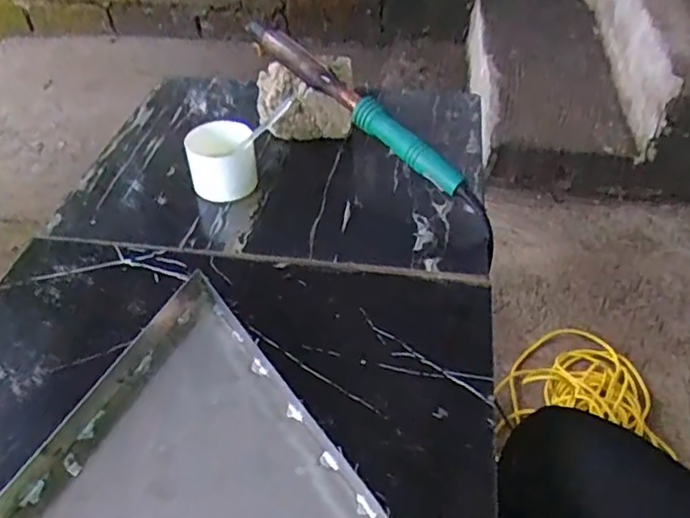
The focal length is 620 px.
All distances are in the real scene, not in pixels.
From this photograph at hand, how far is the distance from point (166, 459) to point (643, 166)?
4.841ft

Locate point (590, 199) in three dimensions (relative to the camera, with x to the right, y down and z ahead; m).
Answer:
(0.634, -0.153, 1.591)

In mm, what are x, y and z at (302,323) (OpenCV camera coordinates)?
(-34, 52, 493)

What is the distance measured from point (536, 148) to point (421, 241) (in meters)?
1.124

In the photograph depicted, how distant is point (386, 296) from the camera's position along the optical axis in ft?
1.679

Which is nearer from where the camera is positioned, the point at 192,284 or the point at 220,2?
the point at 192,284

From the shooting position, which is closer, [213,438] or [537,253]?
[213,438]

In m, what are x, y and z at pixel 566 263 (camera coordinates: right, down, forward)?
(0.520, 0.010, 1.452)

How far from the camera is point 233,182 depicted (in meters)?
0.590

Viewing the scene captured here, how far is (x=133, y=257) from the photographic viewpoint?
55.1 centimetres

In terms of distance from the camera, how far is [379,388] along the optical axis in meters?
0.453

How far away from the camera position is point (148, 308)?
0.504 meters

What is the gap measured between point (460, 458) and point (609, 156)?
131.8cm

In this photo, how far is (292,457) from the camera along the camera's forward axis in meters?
0.410

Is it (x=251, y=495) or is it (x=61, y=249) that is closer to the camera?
(x=251, y=495)

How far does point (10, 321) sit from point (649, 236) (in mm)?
1442

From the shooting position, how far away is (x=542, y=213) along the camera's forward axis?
5.242 ft

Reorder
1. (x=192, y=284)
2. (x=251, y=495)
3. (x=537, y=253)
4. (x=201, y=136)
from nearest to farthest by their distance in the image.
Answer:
(x=251, y=495)
(x=192, y=284)
(x=201, y=136)
(x=537, y=253)

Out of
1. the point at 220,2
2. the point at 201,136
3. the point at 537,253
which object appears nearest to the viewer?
the point at 201,136

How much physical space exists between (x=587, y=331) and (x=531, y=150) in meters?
0.515

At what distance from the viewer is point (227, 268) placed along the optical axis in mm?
538

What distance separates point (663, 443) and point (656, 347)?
0.254m

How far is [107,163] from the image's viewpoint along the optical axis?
2.156ft
